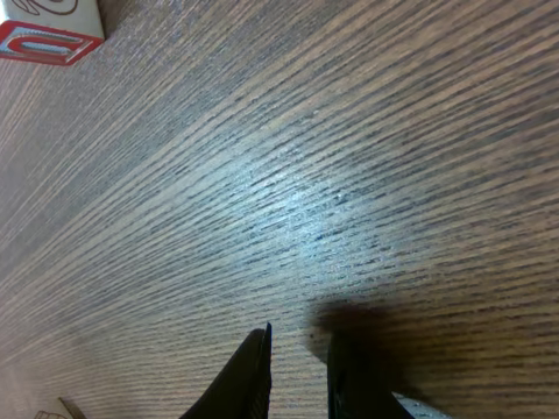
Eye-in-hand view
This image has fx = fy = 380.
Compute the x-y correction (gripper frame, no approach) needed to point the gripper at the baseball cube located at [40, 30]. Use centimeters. left: 8.0 / up: 7.3
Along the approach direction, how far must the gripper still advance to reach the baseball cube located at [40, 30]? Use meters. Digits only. 0.055
